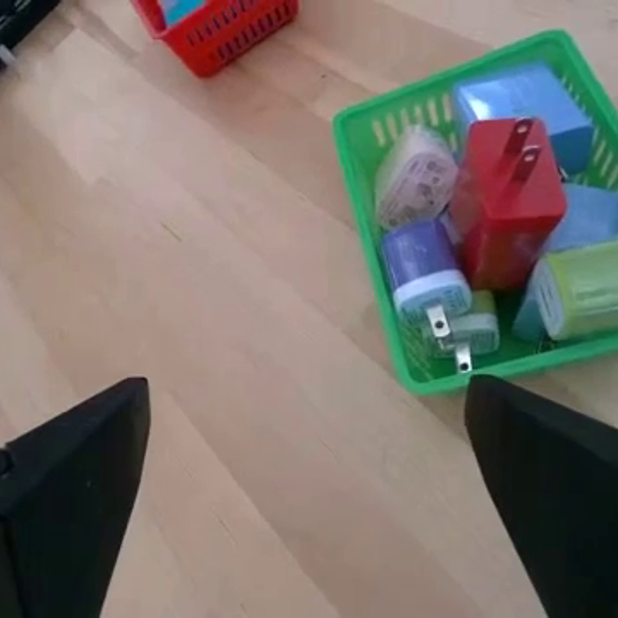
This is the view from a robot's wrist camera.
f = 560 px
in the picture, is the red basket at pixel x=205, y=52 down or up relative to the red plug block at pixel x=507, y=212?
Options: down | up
up

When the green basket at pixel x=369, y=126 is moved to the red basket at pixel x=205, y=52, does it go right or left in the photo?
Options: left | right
left

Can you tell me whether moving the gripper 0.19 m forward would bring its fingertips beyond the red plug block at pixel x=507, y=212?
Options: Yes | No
Yes

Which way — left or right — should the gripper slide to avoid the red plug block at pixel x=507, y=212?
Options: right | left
left

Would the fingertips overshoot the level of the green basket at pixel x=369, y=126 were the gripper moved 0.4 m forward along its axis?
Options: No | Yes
Yes

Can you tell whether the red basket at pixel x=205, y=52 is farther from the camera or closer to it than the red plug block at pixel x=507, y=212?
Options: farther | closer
farther

